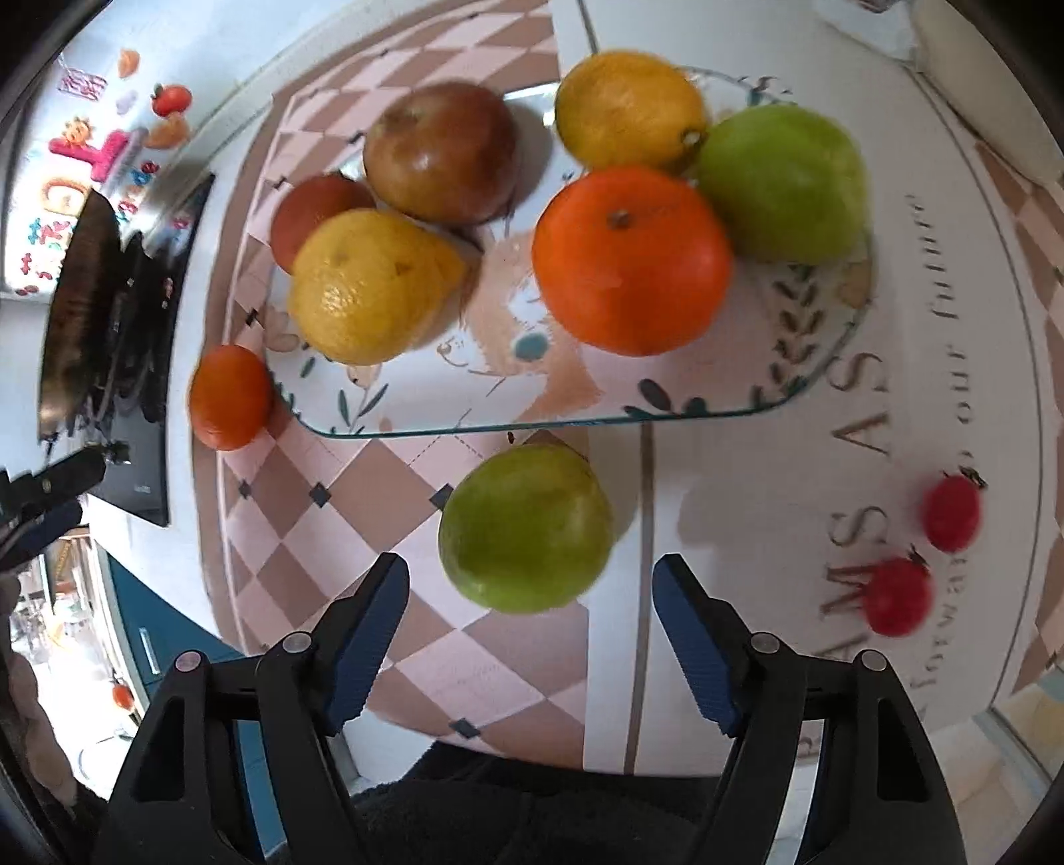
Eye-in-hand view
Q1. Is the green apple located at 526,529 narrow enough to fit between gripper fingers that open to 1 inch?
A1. no

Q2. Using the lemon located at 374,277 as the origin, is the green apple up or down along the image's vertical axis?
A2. down

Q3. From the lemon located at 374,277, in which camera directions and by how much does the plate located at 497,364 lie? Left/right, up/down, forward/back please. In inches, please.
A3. 1.5 inches right, then 0.9 inches down, then 1.5 inches forward

